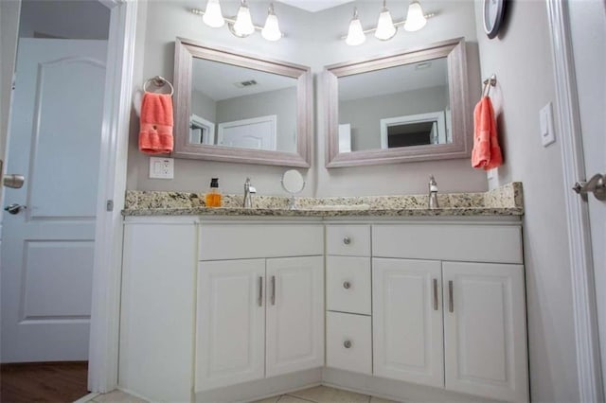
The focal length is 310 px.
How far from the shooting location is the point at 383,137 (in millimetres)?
1873

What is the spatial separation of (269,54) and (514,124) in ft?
4.85

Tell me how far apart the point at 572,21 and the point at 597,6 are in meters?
0.11

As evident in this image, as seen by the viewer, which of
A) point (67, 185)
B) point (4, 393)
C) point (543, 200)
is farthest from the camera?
point (67, 185)

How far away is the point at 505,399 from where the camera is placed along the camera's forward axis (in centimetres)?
112

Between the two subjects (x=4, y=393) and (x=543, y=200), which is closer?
(x=543, y=200)

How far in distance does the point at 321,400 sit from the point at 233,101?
166 centimetres

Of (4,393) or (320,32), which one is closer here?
(4,393)

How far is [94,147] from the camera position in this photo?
1840mm

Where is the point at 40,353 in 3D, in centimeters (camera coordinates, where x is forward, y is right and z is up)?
(169, -145, -84)

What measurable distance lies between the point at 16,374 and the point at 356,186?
2090mm

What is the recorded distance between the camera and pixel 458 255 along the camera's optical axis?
1.22 metres

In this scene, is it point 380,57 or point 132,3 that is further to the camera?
point 380,57

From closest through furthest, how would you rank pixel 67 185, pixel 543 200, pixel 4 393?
pixel 543 200 < pixel 4 393 < pixel 67 185

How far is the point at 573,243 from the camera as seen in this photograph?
2.69 ft

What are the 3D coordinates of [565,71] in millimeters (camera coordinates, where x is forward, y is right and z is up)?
(836, 716, 355)

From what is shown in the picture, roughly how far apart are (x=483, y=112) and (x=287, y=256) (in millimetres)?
1113

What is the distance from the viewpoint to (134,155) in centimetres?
160

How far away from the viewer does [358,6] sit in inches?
80.0

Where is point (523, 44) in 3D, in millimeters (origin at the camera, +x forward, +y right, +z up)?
(1126, 808, 575)

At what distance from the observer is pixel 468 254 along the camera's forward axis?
1.21m

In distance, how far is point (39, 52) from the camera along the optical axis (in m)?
1.82

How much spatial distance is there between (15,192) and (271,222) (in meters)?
1.55
